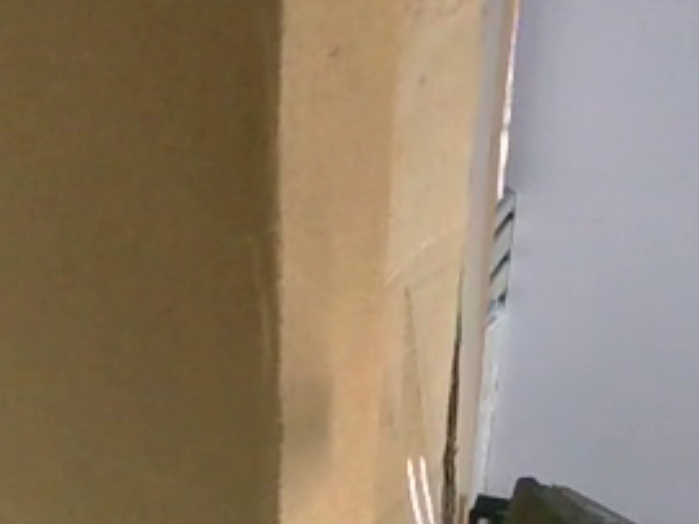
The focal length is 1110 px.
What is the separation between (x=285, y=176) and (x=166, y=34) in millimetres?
22

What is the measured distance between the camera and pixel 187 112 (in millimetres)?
137

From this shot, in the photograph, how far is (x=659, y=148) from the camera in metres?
0.692

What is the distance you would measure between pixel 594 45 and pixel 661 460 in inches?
11.35

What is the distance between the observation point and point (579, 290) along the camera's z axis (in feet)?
2.468

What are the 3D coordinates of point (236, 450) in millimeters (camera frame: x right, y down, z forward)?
(-16, 27, 155)

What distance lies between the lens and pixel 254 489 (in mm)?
156

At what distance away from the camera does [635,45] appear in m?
0.671

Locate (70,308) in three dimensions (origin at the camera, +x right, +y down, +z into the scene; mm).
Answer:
(-40, 7, 157)

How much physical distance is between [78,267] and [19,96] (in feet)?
0.080

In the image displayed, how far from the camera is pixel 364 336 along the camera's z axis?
0.542ft

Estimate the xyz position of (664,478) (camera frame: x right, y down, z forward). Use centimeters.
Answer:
(21.4, 15.1, 78.6)

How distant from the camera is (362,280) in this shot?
0.161m

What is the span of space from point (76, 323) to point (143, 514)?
3.3 cm

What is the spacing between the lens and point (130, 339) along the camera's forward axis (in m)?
0.155

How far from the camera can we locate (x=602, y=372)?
771mm

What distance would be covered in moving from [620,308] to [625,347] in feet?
0.095
